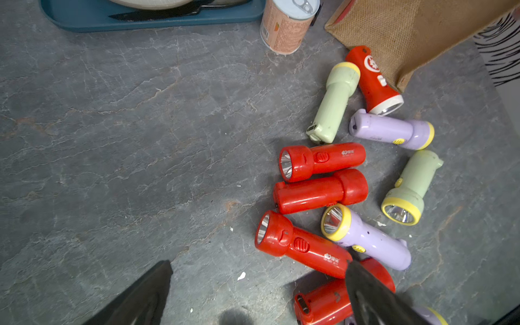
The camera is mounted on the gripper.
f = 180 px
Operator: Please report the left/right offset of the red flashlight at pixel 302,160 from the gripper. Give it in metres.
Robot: Right 0.055 metres
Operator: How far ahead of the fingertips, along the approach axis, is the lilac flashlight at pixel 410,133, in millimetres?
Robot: 208 millimetres
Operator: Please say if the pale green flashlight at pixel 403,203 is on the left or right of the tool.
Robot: Right
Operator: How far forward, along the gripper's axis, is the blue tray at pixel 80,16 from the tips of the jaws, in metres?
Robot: 0.236 metres
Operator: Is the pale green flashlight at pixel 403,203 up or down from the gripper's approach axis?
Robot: Down
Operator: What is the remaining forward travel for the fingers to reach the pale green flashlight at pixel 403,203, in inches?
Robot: 5.4 inches
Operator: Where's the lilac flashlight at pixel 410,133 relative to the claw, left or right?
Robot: Right
